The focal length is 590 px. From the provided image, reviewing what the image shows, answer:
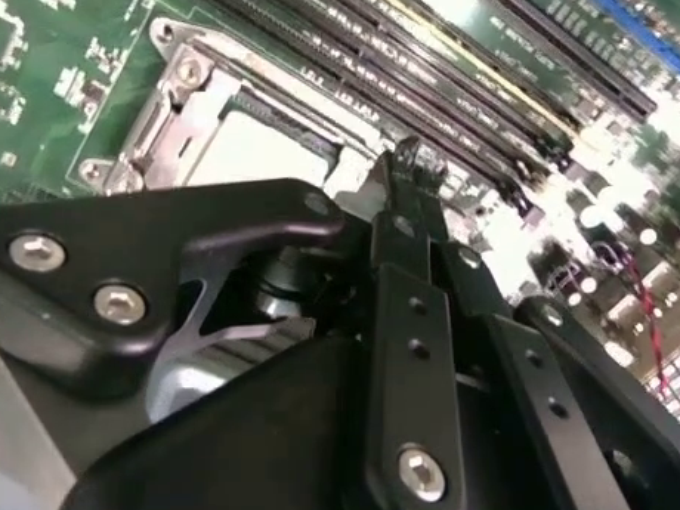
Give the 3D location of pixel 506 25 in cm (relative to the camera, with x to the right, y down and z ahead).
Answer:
(5.3, -7.4, 18.2)

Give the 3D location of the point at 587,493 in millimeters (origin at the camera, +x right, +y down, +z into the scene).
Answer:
(30, 28, 71)

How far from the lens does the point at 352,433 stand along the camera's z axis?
7.3cm

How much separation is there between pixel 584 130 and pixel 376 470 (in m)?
0.155

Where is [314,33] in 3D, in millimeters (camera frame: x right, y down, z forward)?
(-8, -69, 179)

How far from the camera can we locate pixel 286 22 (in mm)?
177

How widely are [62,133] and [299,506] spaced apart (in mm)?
171

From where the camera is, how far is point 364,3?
175 mm

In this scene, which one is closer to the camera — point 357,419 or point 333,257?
point 357,419

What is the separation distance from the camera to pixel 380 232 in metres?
0.117

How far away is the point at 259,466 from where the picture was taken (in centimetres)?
6.7

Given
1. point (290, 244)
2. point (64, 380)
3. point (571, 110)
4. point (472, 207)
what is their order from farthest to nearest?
1. point (472, 207)
2. point (571, 110)
3. point (290, 244)
4. point (64, 380)

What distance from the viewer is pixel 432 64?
0.187 meters

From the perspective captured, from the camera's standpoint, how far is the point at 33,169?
202 millimetres

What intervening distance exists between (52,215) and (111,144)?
127 mm

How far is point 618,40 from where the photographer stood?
18.7cm

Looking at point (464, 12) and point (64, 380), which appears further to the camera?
point (464, 12)

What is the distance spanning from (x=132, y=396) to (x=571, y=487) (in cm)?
5.5

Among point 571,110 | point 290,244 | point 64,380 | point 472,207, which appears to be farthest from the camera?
point 472,207

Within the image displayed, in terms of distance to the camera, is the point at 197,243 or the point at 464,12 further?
the point at 464,12

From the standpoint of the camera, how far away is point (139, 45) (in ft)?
0.593

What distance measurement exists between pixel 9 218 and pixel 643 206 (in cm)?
21.7

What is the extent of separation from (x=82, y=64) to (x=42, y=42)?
0.013 metres
